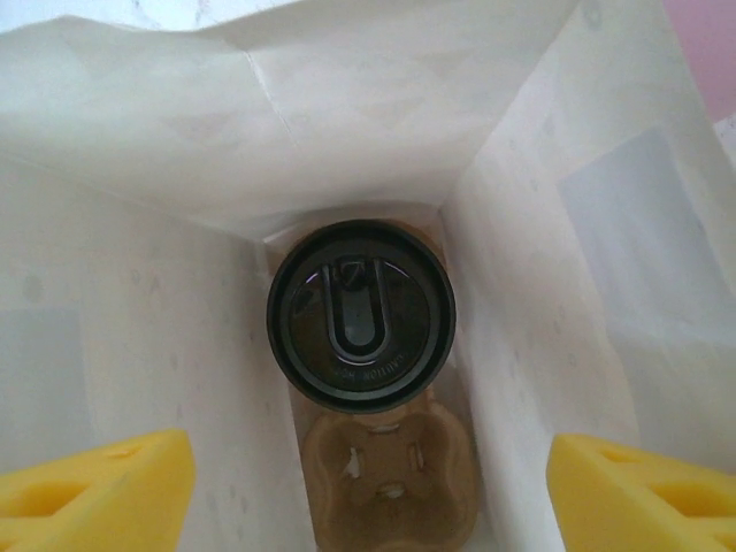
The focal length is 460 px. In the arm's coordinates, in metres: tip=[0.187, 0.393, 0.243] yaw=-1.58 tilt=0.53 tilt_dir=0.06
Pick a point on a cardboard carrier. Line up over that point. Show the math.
Cardboard carrier: pixel (391, 483)
Where the gripper would land: (381, 378)
Error right in the image ≈ 0.004 m
Error up in the image ≈ -0.091 m
Image right, in the arm's axes = (cos(yaw), sin(yaw)) = (cos(-1.58), sin(-1.58)) = (-0.009, -1.000)
Image up, in the arm's axes = (-sin(yaw), cos(yaw)) = (1.000, -0.009)
Move = error right × image right + error up × image up = 0.004 × (-0.009, -1.000) + (-0.091) × (1.000, -0.009) = (-0.091, -0.003) m
Target = tip + move = (0.187, 0.393) + (-0.091, -0.003) = (0.096, 0.390) m
Distance to move = √((-0.091)² + (-0.003)²) = 0.091 m
Lined up to begin with (within 0.02 m)? 0.091 ≥ 0.02, so no
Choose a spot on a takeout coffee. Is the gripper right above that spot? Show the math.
Takeout coffee: pixel (361, 314)
Where the gripper would land: (381, 378)
Error right in the image ≈ -0.009 m
Error up in the image ≈ 0.028 m
Image right, in the arm's axes = (cos(yaw), sin(yaw)) = (cos(-1.58), sin(-1.58)) = (-0.009, -1.000)
Image up, in the arm's axes = (-sin(yaw), cos(yaw)) = (1.000, -0.009)
Move = error right × image right + error up × image up = -0.009 × (-0.009, -1.000) + 0.028 × (1.000, -0.009) = (0.028, 0.009) m
Target = tip + move = (0.187, 0.393) + (0.028, 0.009) = (0.215, 0.402) m
Distance to move = √(0.028² + 0.009²) = 0.029 m
Lined up (within 0.02 m)? 0.029 ≥ 0.02, so no
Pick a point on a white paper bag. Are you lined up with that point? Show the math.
White paper bag: pixel (138, 288)
Where the gripper would land: (381, 378)
Error right in the image ≈ -0.071 m
Error up in the image ≈ 0.035 m
Image right, in the arm's axes = (cos(yaw), sin(yaw)) = (cos(-1.58), sin(-1.58)) = (-0.009, -1.000)
Image up, in the arm's axes = (-sin(yaw), cos(yaw)) = (1.000, -0.009)
Move = error right × image right + error up × image up = -0.071 × (-0.009, -1.000) + 0.035 × (1.000, -0.009) = (0.036, 0.071) m
Target = tip + move = (0.187, 0.393) + (0.036, 0.071) = (0.223, 0.464) m
Distance to move = √(0.036² + 0.071²) = 0.080 m
Lined up (within 0.02 m)? 0.080 ≥ 0.02, so no
